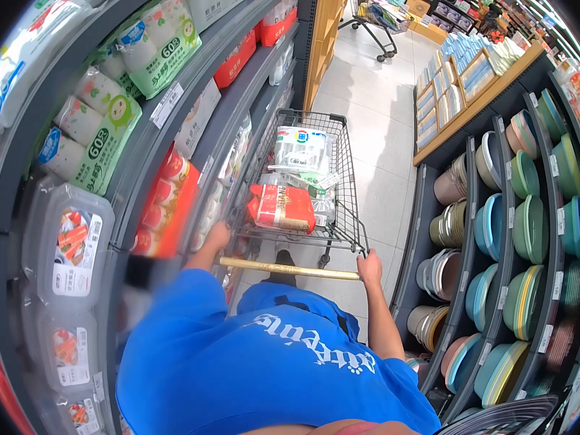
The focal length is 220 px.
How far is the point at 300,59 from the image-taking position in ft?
3.81

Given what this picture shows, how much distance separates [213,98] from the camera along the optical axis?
0.67 m

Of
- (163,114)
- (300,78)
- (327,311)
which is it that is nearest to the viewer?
(163,114)

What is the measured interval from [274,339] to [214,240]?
1.351 ft

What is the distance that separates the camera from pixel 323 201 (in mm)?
1047

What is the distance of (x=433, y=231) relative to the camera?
5.015 ft

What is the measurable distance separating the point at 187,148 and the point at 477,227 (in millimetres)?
1434

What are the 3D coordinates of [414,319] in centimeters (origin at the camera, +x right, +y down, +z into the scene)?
(90.9, 74.0, 132.9)

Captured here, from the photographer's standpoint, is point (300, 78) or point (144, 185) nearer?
point (144, 185)

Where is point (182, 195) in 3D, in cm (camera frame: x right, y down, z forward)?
(-29.9, -6.3, 57.2)

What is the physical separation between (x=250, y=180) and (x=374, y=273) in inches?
35.78

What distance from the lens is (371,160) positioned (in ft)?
6.03

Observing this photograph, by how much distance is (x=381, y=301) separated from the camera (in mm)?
549

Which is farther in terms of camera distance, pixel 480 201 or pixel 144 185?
pixel 480 201

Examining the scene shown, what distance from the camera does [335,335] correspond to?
42.3 centimetres

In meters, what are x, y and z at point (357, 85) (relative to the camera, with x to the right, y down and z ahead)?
(0.740, -1.473, 2.093)

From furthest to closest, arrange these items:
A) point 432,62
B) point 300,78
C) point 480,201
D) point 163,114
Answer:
point 432,62 → point 300,78 → point 480,201 → point 163,114

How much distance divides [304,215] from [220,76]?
629 mm

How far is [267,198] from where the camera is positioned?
93.5 cm

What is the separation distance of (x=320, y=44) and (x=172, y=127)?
1.25 m

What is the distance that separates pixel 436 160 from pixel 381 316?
1597 millimetres

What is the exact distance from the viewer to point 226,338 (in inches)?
10.48

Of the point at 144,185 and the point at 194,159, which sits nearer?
the point at 144,185
